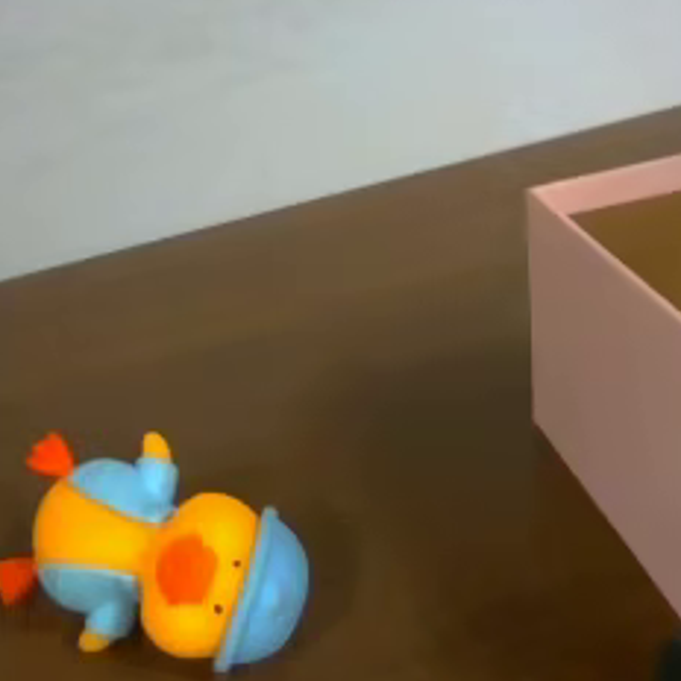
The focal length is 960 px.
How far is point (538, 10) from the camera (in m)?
0.60
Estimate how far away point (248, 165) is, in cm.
61.7
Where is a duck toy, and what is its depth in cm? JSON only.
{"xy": [186, 567], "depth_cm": 29.2}
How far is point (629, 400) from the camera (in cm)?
29.9
